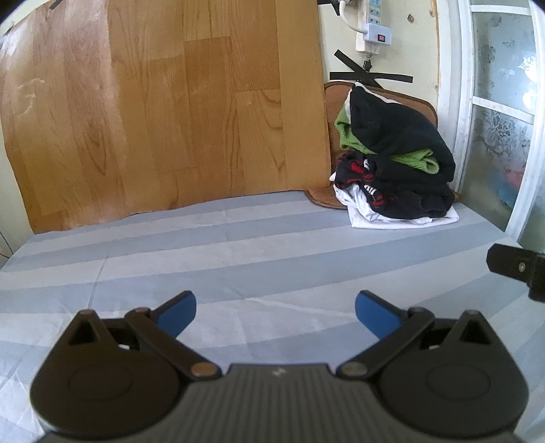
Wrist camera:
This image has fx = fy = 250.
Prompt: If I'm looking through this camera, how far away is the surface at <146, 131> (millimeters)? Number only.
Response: 420

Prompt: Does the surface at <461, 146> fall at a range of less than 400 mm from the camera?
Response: Nope.

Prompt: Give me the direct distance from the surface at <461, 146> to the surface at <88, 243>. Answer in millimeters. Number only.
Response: 905

